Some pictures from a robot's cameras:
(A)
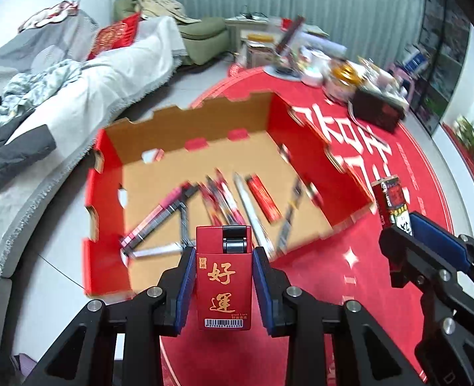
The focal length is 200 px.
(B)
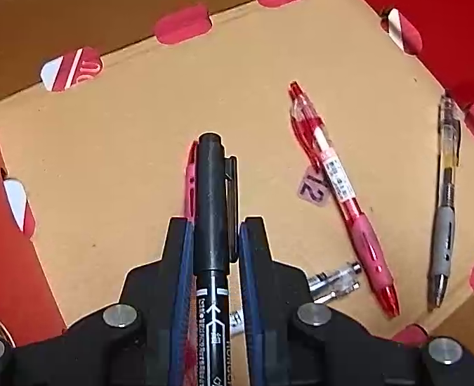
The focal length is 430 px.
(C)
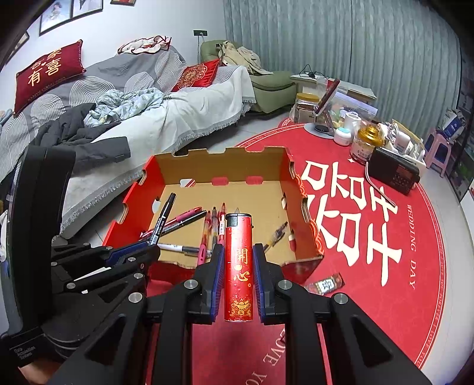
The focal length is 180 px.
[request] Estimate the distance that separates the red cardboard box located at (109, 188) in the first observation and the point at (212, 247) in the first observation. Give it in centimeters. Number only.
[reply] 19.2
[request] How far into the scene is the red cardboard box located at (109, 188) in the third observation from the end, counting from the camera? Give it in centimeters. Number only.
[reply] 22.9
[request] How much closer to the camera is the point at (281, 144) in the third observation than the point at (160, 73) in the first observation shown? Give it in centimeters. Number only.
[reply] 56.8
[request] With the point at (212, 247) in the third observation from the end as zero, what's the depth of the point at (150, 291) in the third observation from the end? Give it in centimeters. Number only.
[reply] -4.3
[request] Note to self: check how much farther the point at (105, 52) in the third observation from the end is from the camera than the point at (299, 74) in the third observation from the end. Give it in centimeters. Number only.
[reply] 25.7
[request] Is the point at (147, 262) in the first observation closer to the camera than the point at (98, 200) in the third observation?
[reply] Yep.
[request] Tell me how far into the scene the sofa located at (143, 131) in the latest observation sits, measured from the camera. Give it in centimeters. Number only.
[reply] 82.2
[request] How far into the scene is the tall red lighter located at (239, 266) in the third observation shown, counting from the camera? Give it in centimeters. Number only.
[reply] 11.4
